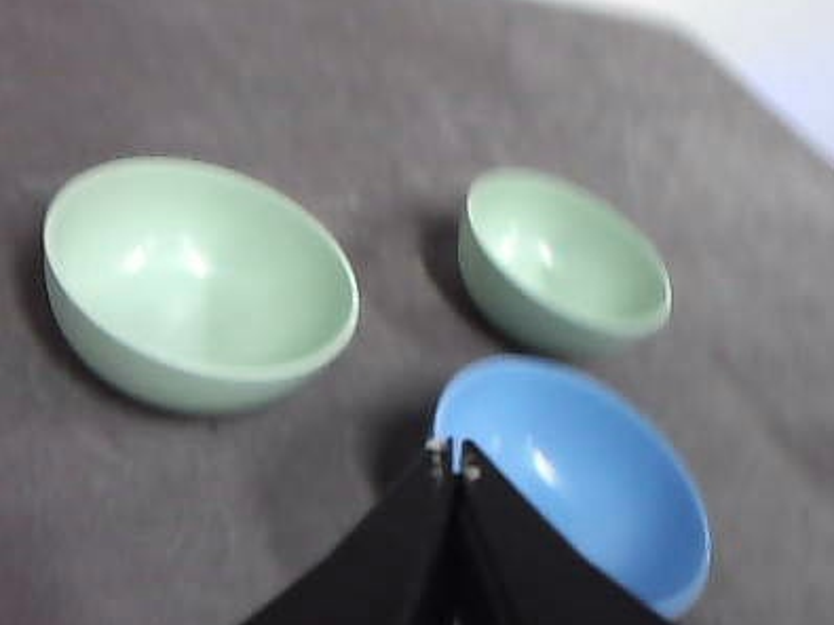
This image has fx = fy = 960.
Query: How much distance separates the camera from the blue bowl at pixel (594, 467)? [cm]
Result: approx. 47.5 cm
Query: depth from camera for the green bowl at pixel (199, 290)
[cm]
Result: approx. 46.9 cm
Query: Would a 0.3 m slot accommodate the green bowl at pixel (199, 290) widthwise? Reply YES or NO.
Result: YES
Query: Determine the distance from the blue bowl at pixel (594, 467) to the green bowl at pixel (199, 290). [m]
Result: approx. 0.213 m
